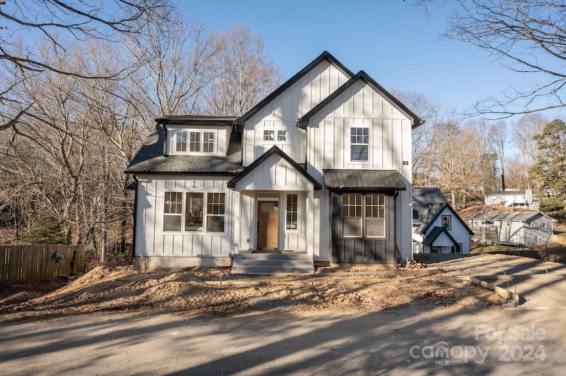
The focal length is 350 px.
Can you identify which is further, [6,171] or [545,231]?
[545,231]

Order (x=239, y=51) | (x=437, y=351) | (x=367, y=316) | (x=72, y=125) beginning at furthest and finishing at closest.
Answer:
1. (x=239, y=51)
2. (x=72, y=125)
3. (x=367, y=316)
4. (x=437, y=351)

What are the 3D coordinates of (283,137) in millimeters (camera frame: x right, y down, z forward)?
(11, -2010, 14094)

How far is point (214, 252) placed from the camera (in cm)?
1342

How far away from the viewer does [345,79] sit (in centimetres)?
1442

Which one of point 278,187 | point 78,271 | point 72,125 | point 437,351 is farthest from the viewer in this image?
point 72,125

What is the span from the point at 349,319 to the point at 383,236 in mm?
5952

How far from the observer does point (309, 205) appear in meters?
12.7

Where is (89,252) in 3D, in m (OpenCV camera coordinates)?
(-11.68, 3.91, 21.33)

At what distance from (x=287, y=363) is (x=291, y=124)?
1020 cm

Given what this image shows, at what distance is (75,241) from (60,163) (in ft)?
16.1

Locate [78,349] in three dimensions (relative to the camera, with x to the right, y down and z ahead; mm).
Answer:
(-3371, 2666, 5805)

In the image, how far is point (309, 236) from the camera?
1283 cm

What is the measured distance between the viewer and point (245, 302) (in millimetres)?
8805

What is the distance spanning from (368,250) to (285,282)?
3830 mm

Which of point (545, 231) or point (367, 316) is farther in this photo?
point (545, 231)

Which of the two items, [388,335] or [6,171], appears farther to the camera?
[6,171]

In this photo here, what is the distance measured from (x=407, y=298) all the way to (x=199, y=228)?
7.92 meters

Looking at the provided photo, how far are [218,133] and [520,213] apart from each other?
39.9m

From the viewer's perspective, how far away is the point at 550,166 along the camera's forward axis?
143ft

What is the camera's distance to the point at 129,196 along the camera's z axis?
23.3 m

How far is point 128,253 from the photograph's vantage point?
2334 centimetres

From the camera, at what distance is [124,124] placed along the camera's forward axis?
24938 millimetres
